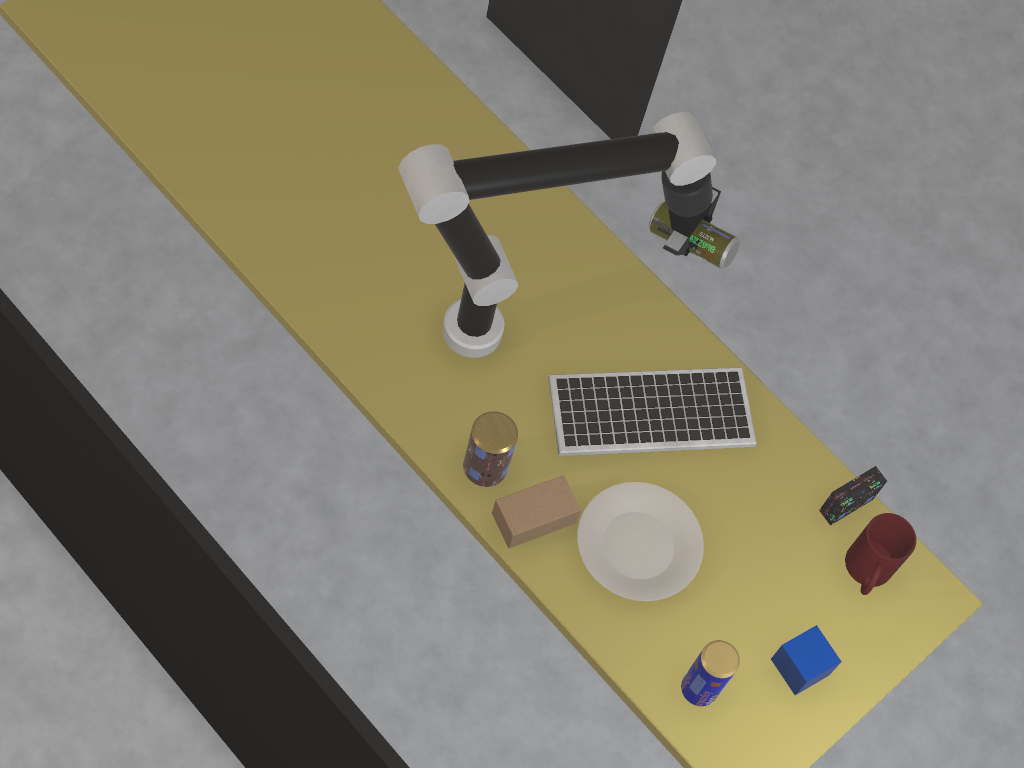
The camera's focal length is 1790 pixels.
From the camera, how far is the keyboard at (651, 411), in meters? 2.68 meters
Give the depth of the box at (852, 495) relative to the camera. [meters] 2.60 meters
Estimate the distance that separates the keyboard at (651, 411) and the can at (710, 673). [meters] 0.46 meters
Which one's further back, the can at (710, 673) or the surface at (140, 59)? the surface at (140, 59)
